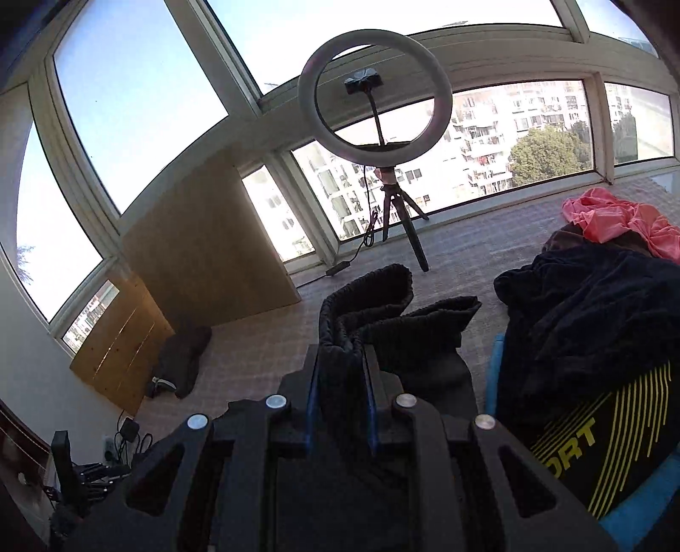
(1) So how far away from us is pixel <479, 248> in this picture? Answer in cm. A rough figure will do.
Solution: Roughly 49 centimeters.
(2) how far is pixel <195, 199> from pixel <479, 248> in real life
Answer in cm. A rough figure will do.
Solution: Roughly 66 centimeters.
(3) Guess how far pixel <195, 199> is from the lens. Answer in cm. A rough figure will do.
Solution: Roughly 56 centimeters.
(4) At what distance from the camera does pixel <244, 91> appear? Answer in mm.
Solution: Roughly 435 millimeters.
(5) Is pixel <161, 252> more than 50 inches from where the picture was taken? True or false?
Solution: False.
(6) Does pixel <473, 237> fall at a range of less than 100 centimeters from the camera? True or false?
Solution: True.
